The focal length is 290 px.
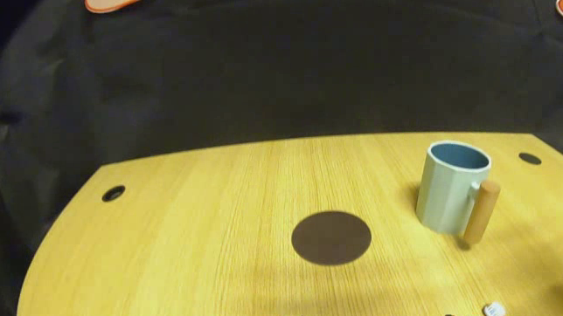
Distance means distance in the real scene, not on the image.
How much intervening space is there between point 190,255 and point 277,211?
0.148m

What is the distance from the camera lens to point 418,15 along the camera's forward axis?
0.424 meters

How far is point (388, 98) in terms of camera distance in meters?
0.528

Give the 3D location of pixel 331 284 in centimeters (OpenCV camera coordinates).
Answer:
(4.9, 15.7, 27.5)

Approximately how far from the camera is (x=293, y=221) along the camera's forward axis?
38.6 cm

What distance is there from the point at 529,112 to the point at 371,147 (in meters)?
0.434

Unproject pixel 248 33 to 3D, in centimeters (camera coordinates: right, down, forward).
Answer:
(-7.8, -25.7, 46.9)

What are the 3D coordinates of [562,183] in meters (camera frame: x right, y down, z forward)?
(0.558, 0.033, 0.351)

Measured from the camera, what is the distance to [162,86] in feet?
1.752

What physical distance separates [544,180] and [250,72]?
2.087ft

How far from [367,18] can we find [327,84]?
0.544ft

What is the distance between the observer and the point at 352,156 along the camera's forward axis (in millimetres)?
518

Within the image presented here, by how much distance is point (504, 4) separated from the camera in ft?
1.196

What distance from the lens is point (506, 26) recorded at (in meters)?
0.394

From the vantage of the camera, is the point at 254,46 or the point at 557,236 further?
the point at 254,46

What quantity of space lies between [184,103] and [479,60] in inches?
24.45

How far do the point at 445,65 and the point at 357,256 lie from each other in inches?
18.29

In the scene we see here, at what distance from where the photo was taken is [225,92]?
0.544 metres

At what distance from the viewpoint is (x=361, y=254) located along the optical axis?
0.307 metres

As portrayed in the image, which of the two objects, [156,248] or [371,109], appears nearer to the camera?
[156,248]
